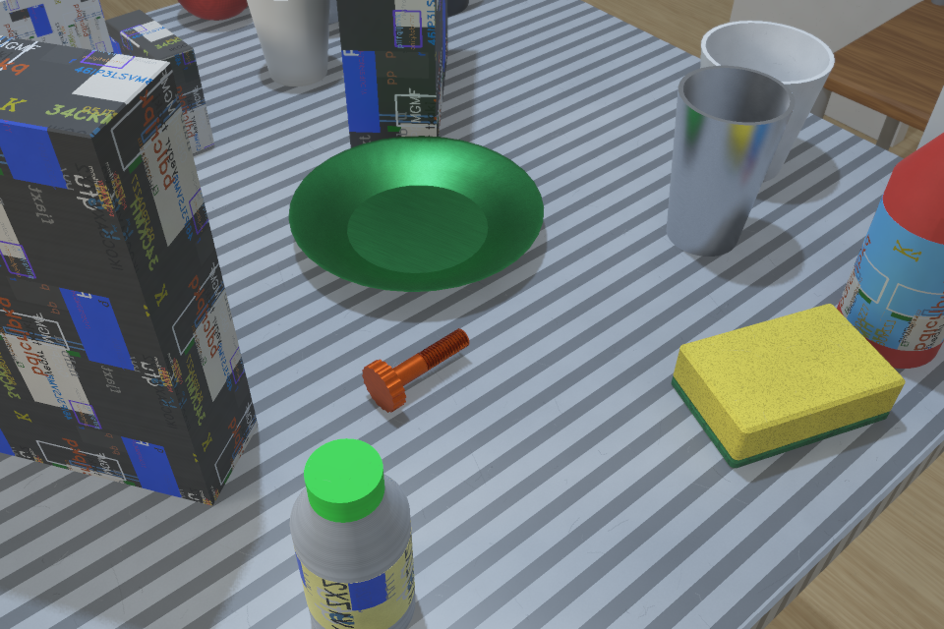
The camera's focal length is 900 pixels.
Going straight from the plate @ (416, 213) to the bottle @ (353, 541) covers 12.3 inches.
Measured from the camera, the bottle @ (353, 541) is 13.5 inches away.
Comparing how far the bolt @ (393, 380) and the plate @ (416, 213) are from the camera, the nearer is the bolt.
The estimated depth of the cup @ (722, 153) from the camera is 20.8 inches.
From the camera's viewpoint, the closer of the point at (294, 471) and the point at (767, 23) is the point at (294, 471).
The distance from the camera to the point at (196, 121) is 25.8 inches.
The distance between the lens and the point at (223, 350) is 16.8 inches.
